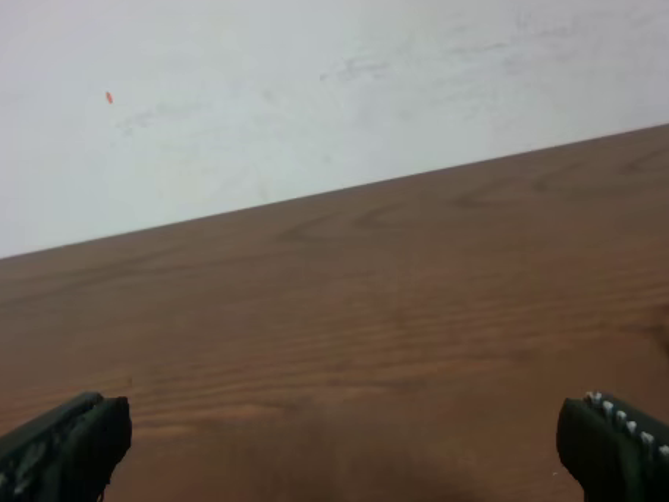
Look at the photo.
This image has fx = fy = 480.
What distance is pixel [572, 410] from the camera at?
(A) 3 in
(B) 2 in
(A)
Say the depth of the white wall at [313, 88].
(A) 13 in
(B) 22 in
(B)
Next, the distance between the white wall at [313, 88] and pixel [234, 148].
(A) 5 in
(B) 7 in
(A)
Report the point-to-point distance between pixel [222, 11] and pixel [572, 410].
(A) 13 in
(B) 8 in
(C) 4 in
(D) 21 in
(D)
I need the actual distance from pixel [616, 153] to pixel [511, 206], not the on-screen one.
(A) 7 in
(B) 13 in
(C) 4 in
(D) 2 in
(A)
